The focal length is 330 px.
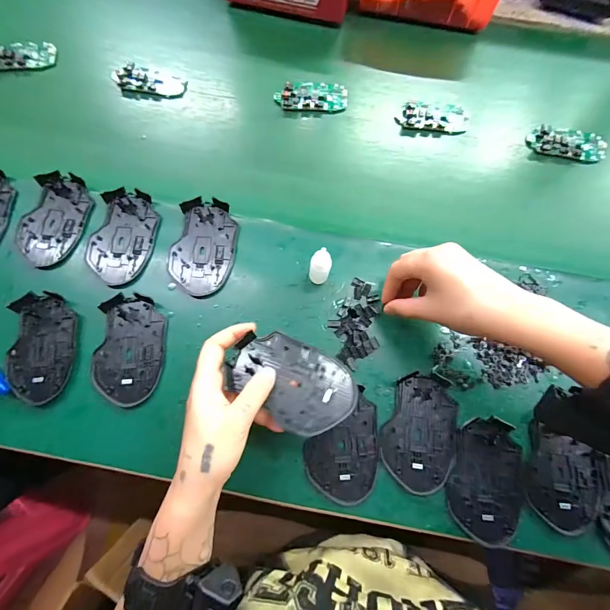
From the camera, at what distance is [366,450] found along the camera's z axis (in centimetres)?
33.9

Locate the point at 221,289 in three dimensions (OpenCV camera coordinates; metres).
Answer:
(-0.096, -0.018, 0.383)

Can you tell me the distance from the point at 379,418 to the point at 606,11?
26.22 inches

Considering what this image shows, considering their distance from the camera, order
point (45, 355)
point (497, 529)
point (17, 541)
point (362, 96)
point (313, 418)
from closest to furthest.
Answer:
point (313, 418), point (497, 529), point (45, 355), point (362, 96), point (17, 541)

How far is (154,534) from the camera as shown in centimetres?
26.3

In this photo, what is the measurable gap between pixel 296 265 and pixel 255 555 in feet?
1.189

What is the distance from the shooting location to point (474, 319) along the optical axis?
26.5cm

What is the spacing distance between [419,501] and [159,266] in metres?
0.376

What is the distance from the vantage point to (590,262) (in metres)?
0.427

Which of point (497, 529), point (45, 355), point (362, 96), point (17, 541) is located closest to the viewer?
point (497, 529)

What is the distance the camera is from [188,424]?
0.894 feet

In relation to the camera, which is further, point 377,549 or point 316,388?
point 377,549

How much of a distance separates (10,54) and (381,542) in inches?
31.81

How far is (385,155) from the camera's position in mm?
444

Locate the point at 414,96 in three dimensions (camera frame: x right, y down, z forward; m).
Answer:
(0.154, -0.294, 0.468)

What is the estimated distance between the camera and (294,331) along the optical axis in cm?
37.5

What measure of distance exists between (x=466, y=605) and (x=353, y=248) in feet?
1.153

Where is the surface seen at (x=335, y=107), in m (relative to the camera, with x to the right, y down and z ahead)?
(0.042, -0.273, 0.460)

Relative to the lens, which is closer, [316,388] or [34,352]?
[316,388]

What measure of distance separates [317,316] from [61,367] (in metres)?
0.281

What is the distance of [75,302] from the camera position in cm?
36.9

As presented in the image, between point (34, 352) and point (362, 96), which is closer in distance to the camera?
point (34, 352)

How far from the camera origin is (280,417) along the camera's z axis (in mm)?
292
